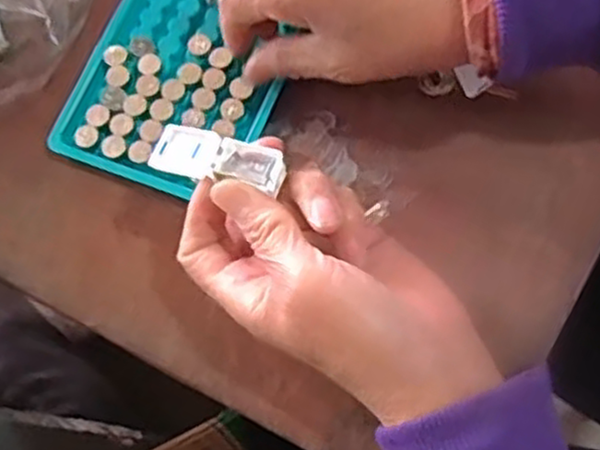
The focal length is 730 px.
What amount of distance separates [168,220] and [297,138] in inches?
2.86

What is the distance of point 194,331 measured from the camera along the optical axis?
0.342m

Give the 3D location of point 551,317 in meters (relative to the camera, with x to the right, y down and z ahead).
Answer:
(0.113, 0.041, 0.314)

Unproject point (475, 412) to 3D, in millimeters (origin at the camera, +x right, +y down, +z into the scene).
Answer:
(64, 69, 257)

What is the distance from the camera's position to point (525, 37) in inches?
11.09

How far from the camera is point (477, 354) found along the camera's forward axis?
276 millimetres

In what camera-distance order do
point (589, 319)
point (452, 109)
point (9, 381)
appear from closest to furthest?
point (452, 109), point (589, 319), point (9, 381)

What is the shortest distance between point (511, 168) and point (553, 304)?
6.9 centimetres

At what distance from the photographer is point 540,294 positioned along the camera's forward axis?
0.318 metres

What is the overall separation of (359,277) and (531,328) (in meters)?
0.094

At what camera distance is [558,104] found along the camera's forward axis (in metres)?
0.349

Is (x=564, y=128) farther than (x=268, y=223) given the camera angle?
Yes

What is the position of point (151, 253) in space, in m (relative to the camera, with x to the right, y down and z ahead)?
(-0.067, 0.014, 0.358)

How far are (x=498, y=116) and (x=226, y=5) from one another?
0.439 feet

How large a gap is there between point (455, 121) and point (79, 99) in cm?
18.3

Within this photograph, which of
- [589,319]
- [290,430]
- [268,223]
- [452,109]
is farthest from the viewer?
[589,319]

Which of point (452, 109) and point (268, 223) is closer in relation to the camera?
point (268, 223)

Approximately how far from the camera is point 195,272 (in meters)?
0.315

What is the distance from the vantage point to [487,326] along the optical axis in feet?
1.035

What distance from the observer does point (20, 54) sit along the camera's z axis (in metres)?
0.416

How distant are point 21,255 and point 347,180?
0.160m

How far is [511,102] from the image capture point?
13.92 inches

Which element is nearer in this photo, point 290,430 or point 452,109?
point 290,430
